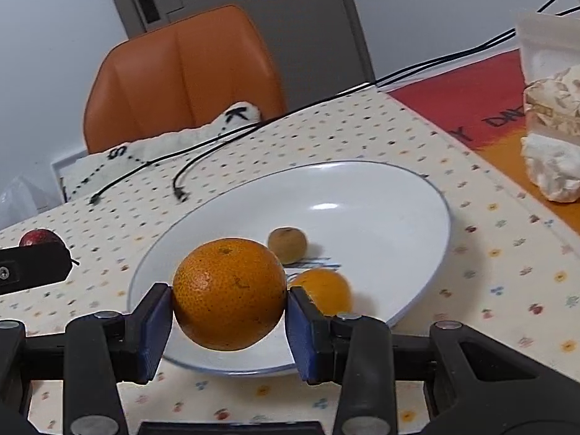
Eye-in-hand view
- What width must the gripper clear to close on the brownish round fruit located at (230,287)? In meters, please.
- 0.034 m
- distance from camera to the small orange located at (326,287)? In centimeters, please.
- 23.2 cm
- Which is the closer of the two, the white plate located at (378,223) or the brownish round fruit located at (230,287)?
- the brownish round fruit
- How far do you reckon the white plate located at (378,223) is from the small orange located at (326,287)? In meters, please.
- 0.096 m
